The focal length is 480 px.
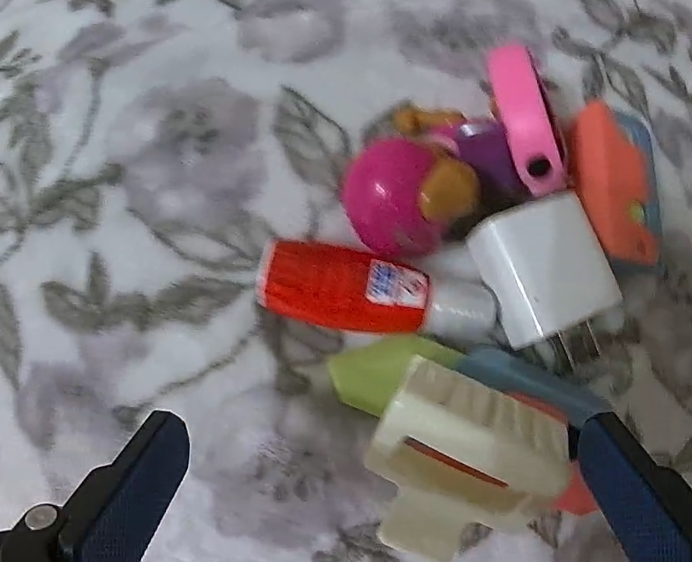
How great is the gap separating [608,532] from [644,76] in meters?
0.22

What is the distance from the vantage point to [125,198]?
6.61 inches

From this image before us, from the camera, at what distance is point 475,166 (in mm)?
151

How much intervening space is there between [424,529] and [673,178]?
19.1 cm

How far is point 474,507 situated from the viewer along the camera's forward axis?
4.71 inches

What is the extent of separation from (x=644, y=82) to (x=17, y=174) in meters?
0.30

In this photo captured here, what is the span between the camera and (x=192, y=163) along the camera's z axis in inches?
6.79

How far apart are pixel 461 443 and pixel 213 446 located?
0.08 metres

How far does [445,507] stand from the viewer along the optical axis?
0.404 feet

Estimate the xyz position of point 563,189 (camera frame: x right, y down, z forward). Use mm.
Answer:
(77, -33, 156)

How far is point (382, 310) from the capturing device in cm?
14.5

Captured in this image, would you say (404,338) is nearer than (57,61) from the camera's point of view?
Yes

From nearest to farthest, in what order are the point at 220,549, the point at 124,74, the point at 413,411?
the point at 413,411 → the point at 220,549 → the point at 124,74

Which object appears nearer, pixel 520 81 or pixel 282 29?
pixel 520 81

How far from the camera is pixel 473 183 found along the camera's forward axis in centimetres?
14.1

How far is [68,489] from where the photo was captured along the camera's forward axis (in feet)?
0.46

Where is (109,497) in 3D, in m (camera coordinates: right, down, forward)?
(-0.045, 0.040, 0.075)

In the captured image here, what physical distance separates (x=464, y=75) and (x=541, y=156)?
0.07 meters

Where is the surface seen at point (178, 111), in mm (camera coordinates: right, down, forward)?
(-69, -68, 177)

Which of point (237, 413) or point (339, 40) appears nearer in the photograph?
point (237, 413)

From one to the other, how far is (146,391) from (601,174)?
18.3cm

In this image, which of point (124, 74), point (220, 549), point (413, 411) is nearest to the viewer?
point (413, 411)

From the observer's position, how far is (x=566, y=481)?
0.10 m
